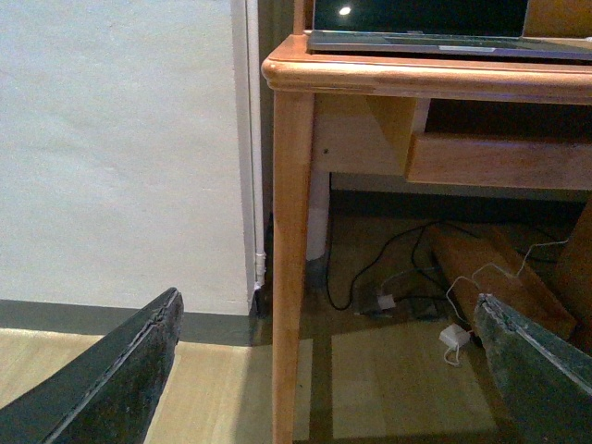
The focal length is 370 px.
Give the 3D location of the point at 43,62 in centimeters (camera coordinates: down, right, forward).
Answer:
(-27.7, -42.4, 61.6)

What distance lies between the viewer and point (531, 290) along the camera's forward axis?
1088 millimetres

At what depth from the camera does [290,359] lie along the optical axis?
554 mm

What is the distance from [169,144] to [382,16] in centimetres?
42.1

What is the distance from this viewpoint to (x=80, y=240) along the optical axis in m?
0.813

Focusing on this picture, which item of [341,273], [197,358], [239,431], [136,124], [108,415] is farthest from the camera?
[341,273]

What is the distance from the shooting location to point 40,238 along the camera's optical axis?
0.814 m

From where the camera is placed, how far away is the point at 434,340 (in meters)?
1.016

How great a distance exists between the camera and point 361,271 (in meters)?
1.268

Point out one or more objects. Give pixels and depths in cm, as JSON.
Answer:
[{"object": "wall", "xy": [119, 148], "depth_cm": 69.2}]

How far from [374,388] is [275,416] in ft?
1.109

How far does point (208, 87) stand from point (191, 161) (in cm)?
14.5

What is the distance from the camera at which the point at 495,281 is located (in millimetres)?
1119

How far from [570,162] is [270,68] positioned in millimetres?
283

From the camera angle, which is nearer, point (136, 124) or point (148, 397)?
point (148, 397)

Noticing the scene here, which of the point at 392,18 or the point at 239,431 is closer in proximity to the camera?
the point at 392,18

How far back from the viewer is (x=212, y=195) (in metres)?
0.744

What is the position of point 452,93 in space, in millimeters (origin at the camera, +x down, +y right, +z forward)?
(-118, 139, 325)
